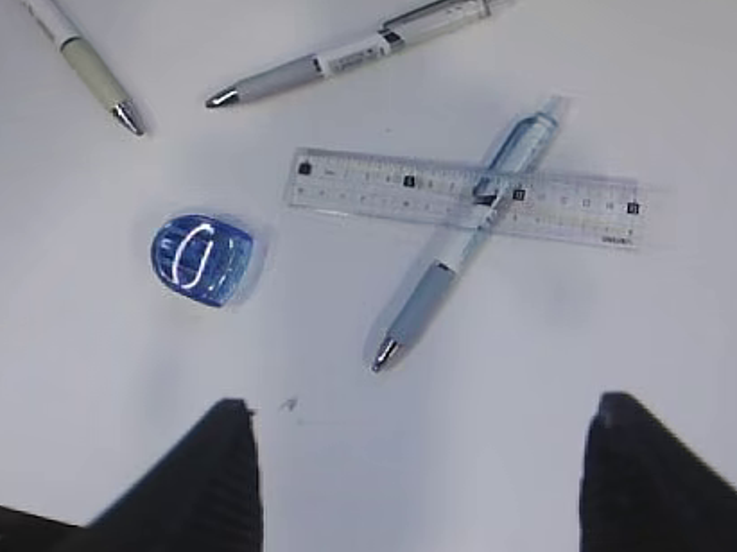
Work out how far the ruler at pixel (467, 196) is from the camera's viewpoint. Use centimetres. Just the number. -> 39.2
what is distance of the grey pen at pixel (346, 51) to the camera
Use centimetres. Just the number. -> 40.1
how far away is the blue pen at pixel (467, 235) from the camera in this shot
Use centimetres. Just the number. -> 38.7
What is the distance between the camera and pixel (494, 364) (centimetres)? Just the number. -> 38.8
Camera distance of the beige pen at pixel (47, 15) (centimetres)? Just the number. -> 41.9
How far from the camera would you say the blue pencil sharpener at pixel (208, 260) is (centimetres)? Just the number. -> 39.0
Find the real distance, not the image one, between the grey pen at pixel (346, 51) and the ruler at pixel (467, 196). Use centimetres. Just the number. -> 8.7
